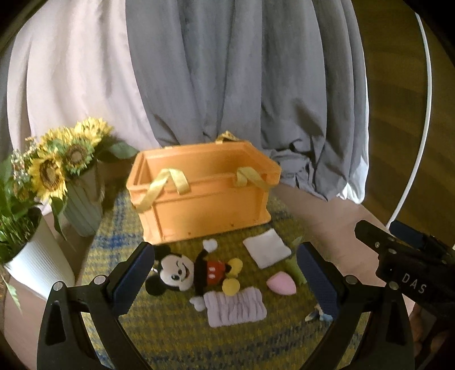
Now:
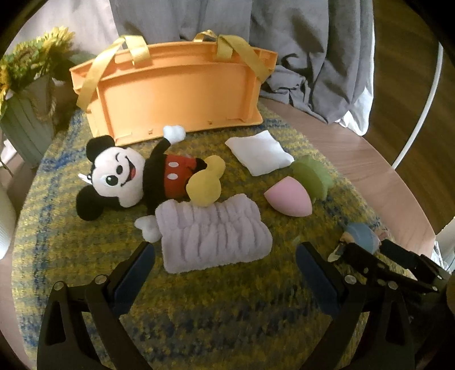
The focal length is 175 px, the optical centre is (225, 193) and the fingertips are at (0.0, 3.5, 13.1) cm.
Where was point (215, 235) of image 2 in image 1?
[236, 310]
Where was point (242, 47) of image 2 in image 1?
[253, 177]
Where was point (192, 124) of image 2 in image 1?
[219, 227]
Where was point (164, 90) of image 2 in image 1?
[199, 207]
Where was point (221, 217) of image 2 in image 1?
[239, 300]
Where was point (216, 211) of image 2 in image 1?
[237, 297]
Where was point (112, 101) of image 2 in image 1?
[162, 212]
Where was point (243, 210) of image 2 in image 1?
[251, 297]
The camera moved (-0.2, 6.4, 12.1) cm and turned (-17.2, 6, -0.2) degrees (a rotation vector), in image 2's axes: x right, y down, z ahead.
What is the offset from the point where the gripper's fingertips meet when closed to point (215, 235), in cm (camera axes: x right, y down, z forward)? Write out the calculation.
In image 1: (236, 310)
Lens distortion: too large to triangulate
Estimated depth: about 11.5 cm
Right of the camera = (x - centre x) * depth / focal length = (215 - 225) * 11.5 / 175 = -0.7 cm
Down from the camera = (y - centre y) * depth / focal length = (235 - 193) * 11.5 / 175 = 2.8 cm
From the fingertips = (right, down, depth) - fingertips = (-0.7, 2.8, 11.5) - (0.0, 3.5, 13.1) = (-0.7, -0.7, -1.6) cm
Would the fingertips close on that exact spot? maybe
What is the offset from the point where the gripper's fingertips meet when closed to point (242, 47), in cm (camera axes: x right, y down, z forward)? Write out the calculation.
In image 1: (253, 177)
Lens distortion: too large to triangulate
Estimated depth: about 15.7 cm
Right of the camera: about 2.0 cm
Down from the camera: about -17.7 cm
From the fingertips = (right, down, depth) - fingertips = (2.0, -17.7, 15.7) - (0.0, 3.5, 13.1) = (2.0, -21.2, 2.6) cm
Would the fingertips close on that exact spot? no
